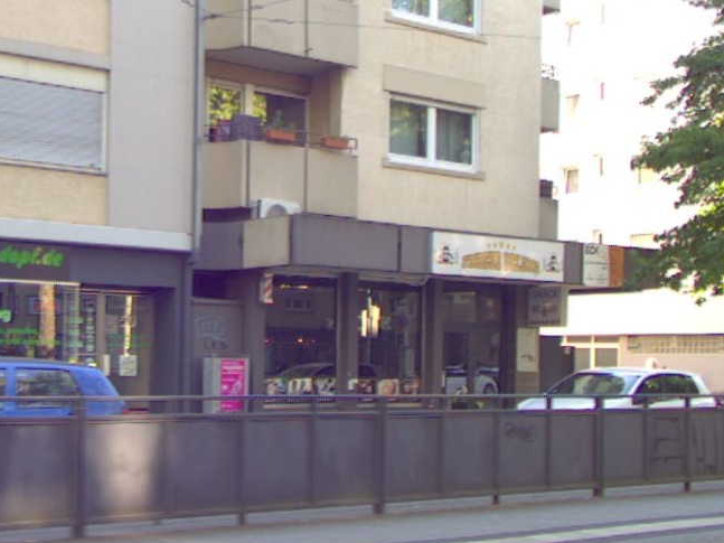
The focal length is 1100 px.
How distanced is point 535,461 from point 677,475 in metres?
2.22

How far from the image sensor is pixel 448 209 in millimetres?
23392

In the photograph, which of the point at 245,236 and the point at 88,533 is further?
the point at 245,236

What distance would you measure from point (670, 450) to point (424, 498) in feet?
10.6

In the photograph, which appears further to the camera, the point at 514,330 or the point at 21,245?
the point at 514,330

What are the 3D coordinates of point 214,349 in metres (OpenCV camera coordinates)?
(-2.51, 1.28, 18.77)

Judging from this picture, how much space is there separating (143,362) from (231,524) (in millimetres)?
11385

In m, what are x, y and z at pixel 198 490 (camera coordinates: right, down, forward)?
(-1.20, 1.57, 8.14)

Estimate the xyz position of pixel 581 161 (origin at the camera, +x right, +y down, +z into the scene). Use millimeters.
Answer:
(7673, -3805, 43842)

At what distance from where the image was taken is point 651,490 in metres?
11.2

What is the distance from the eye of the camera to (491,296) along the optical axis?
81.8ft

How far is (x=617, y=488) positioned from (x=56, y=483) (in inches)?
237

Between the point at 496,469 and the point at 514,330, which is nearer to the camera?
the point at 496,469

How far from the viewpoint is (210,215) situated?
20.3m

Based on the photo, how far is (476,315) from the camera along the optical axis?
1005 inches

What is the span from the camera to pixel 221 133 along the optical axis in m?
19.9

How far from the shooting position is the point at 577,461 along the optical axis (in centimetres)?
1121

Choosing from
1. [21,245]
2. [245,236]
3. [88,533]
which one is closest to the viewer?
[88,533]

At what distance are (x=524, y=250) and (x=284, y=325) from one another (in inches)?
289

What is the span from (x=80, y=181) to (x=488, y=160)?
31.8ft

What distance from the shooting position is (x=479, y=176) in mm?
24030

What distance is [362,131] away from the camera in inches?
858

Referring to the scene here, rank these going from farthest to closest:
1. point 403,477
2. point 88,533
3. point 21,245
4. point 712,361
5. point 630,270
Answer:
point 712,361, point 630,270, point 21,245, point 403,477, point 88,533
